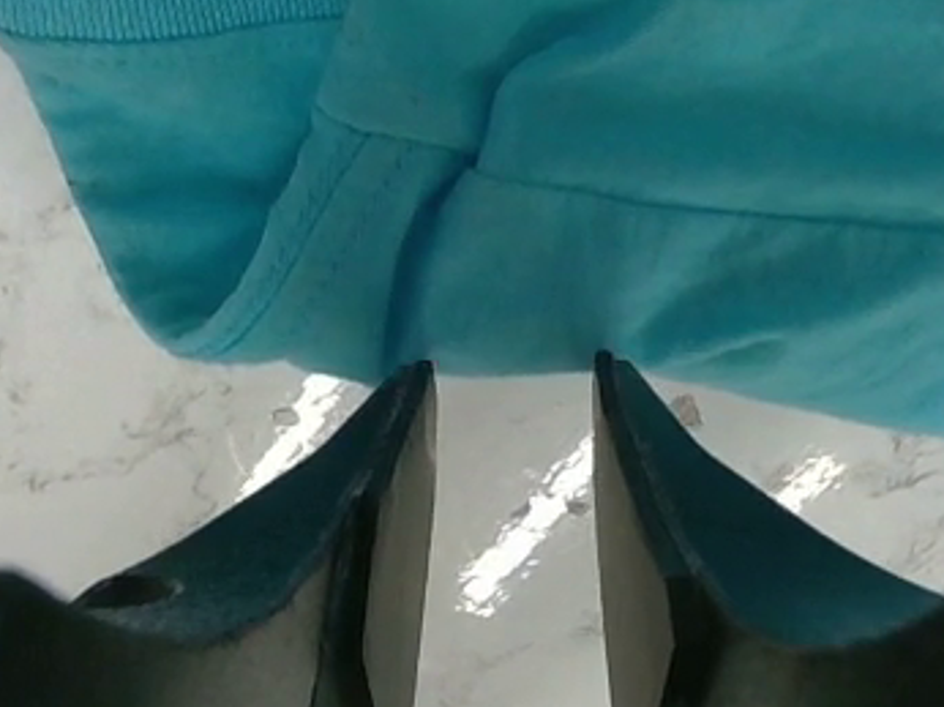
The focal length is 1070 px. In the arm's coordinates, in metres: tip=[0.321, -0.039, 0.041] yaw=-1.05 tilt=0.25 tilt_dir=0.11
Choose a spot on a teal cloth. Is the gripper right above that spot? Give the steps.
Teal cloth: pixel (828, 4)
Spot straight below the gripper: (497, 303)
Offset right in the picture ≈ 0.046 m
Offset up in the picture ≈ 0.044 m
Picture right, in the arm's axes = (cos(yaw), sin(yaw)) = (cos(-1.05), sin(-1.05)) = (0.498, -0.867)
Picture up, in the arm's axes = (-sin(yaw), cos(yaw)) = (0.867, 0.498)
Move = offset right × picture right + offset up × picture up = 0.046 × (0.498, -0.867) + 0.044 × (0.867, 0.498) = (0.061, -0.018) m
New position = tip + move = (0.321, -0.039) + (0.061, -0.018) = (0.382, -0.057) m
Distance to move = √(0.061² + (-0.018)²) = 0.064 m
Lined up (within 0.02 m)? 0.064 ≥ 0.02, so no
